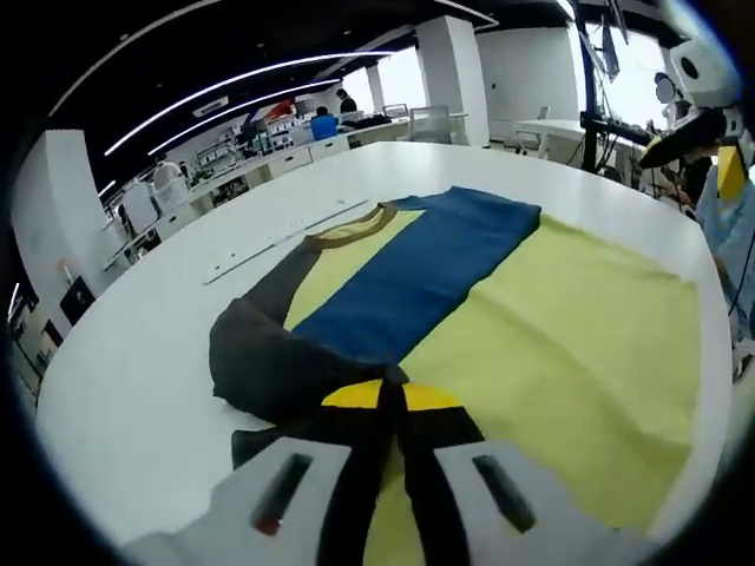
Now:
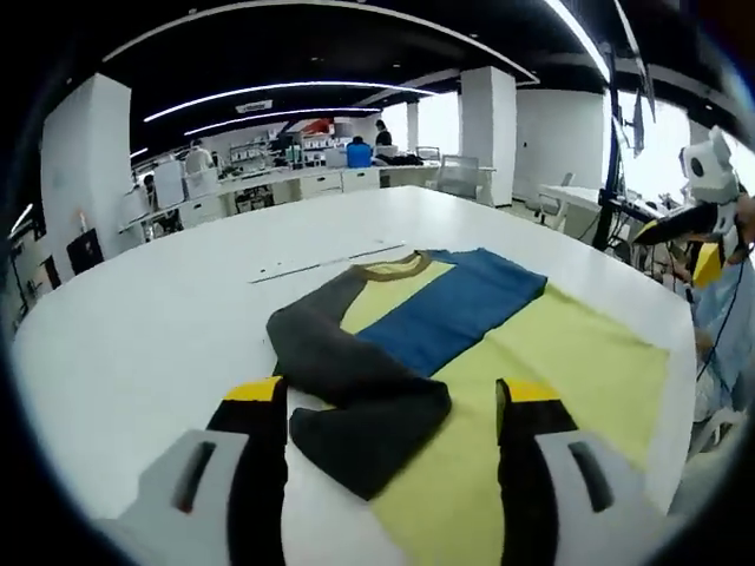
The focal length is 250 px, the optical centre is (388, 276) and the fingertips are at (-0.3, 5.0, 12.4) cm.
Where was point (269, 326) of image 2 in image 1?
[211, 332]
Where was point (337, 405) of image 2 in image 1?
[277, 422]
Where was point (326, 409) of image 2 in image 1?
[265, 428]
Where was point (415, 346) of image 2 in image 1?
[376, 323]
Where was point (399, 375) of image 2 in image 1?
[332, 372]
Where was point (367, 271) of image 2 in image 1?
[321, 240]
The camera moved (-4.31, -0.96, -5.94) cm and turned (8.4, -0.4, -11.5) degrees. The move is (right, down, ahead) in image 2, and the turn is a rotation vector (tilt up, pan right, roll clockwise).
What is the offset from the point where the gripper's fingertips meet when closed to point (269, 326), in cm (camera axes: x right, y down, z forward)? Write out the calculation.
Match in image 1: (211, 332)
Lens distortion: too large to triangulate
Depth ≈ 23.8 cm
Right of the camera ≈ -12.6 cm
Down from the camera ≈ 5.2 cm
From the fingertips = (right, down, depth) − fingertips = (-12.6, 5.2, 23.8) − (-0.3, 5.0, 12.4) = (-12.3, 0.2, 11.4) cm
Between the fingers? no
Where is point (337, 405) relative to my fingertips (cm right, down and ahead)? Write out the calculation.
Match in image 1: (277, 422)
Lens distortion: too large to triangulate
Depth ≈ 16.7 cm
Right of the camera ≈ -3.8 cm
Down from the camera ≈ 9.6 cm
From the fingertips = (right, down, depth) − fingertips = (-3.8, 9.6, 16.7) − (-0.3, 5.0, 12.4) = (-3.5, 4.6, 4.3) cm
Between the fingers? no
